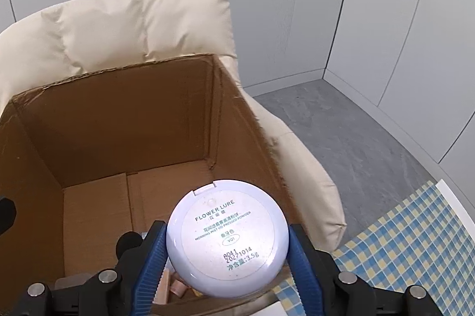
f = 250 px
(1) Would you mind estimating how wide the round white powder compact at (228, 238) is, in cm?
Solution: 5cm
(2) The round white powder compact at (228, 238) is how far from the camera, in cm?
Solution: 11cm
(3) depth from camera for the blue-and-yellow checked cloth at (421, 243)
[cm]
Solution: 32cm
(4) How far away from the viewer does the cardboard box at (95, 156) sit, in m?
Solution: 0.38m
